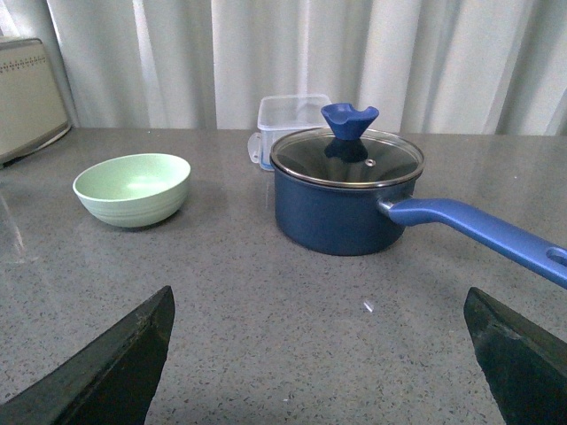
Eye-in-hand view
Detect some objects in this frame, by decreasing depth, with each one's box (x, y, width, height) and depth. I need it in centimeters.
clear plastic container: [248, 94, 83, 77], 74.2 cm
light green bowl: [73, 153, 117, 75], 49.1 cm
blue pot with lid: [270, 104, 297, 185], 33.6 cm

